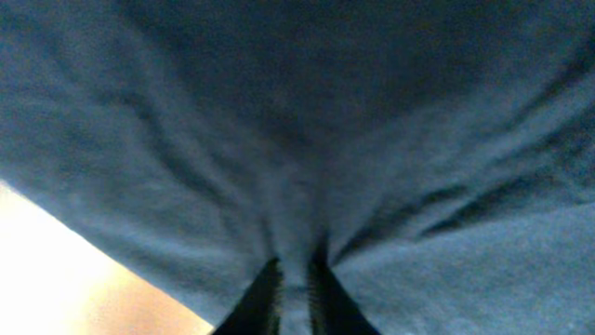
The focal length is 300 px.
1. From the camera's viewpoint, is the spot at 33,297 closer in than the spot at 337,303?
No
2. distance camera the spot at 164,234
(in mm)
Roughly 99 millimeters from the viewpoint.
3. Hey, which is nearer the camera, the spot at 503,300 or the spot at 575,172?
Going with the spot at 575,172.
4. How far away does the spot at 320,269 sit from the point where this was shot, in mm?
Approximately 85 millimeters.
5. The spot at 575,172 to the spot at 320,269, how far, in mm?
About 77 millimeters, straight-line.
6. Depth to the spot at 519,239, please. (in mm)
Estimated at 95 millimeters.
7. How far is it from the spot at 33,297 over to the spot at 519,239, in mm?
It's about 203 millimeters.
